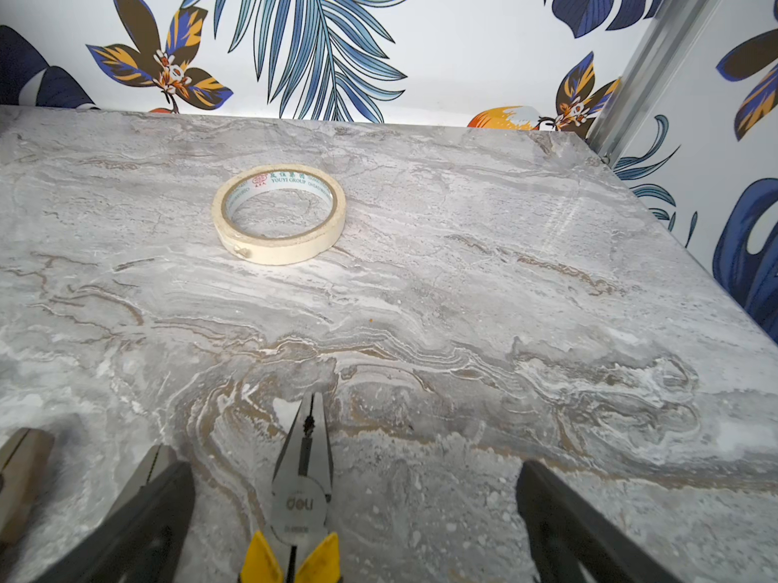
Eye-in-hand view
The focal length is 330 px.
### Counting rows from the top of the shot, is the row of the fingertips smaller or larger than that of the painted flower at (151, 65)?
The row number is larger for the fingertips.

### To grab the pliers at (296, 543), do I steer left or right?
Left, no doubt.

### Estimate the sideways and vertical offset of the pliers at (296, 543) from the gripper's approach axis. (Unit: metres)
To line the gripper up with the pliers at (296, 543) in its own frame, it should move 0.025 metres to the left and 0.051 metres down.

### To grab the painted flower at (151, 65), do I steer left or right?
Left, no doubt.

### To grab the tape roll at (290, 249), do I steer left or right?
Left, no doubt.

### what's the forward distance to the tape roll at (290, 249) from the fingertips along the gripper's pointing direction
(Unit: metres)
Estimated 0.146 metres.

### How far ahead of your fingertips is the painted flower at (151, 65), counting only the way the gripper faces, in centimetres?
Estimated 36.1 centimetres.

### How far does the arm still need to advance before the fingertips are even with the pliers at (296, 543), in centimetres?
1.2 centimetres along the approach axis.

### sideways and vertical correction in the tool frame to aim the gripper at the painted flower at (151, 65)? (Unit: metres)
You'd move 0.230 metres to the left and 0.132 metres up.

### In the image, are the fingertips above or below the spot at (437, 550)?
The fingertips appear above the spot at (437, 550) in the image.

